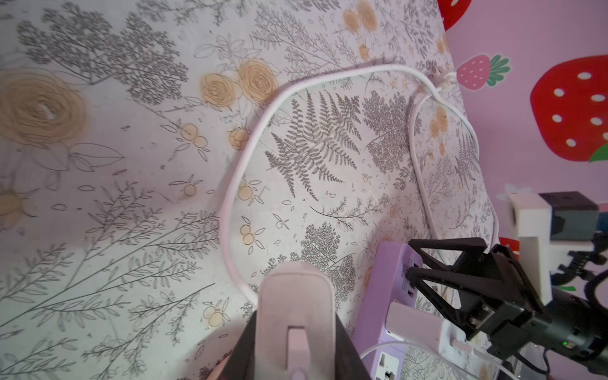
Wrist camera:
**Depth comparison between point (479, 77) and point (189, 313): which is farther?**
Point (479, 77)

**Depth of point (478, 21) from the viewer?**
42.8 centimeters

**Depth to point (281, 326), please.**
7.6 centimeters

